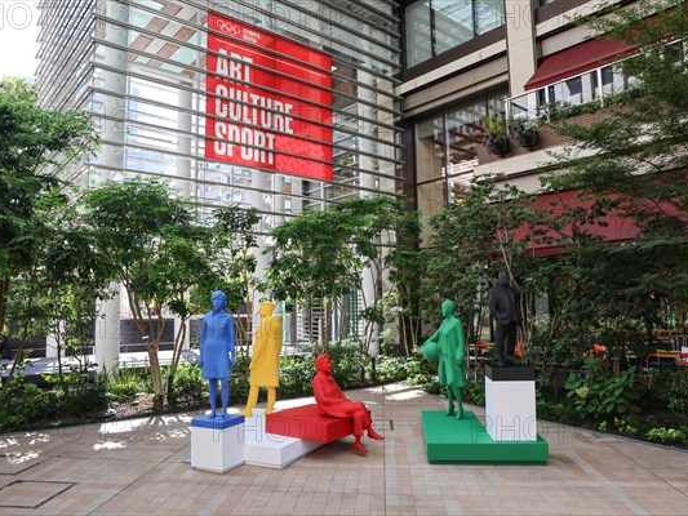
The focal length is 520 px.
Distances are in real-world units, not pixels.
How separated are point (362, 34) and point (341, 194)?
540cm

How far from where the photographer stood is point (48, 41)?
15.1 m

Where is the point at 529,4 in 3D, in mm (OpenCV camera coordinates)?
(5398, -7368, 15165)

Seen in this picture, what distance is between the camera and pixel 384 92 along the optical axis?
18.2 meters

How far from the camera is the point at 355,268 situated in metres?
13.2

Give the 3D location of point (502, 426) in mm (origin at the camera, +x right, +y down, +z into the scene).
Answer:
(2107, 2237, 6929)

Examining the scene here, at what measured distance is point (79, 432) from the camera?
28.1 ft

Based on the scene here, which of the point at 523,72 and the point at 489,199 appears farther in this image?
the point at 523,72

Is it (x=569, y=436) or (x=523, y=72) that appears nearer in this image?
(x=569, y=436)

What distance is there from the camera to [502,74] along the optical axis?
52.9 feet

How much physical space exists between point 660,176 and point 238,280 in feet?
27.0

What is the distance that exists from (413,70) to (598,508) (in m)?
16.7

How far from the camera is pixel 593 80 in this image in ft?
41.9

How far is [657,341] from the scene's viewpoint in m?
9.72

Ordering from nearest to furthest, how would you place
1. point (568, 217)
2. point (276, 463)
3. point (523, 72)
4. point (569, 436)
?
point (276, 463) → point (569, 436) → point (568, 217) → point (523, 72)

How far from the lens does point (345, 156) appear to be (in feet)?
58.7

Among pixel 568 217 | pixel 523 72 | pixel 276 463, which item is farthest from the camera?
pixel 523 72

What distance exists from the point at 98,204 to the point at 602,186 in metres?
8.72

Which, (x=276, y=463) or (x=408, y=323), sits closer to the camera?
(x=276, y=463)

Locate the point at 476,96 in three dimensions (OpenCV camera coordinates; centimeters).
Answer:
(444, -541, 1743)

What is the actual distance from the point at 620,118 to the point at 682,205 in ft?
5.74

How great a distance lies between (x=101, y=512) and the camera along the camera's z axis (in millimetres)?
5225

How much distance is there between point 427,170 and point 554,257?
24.6 feet
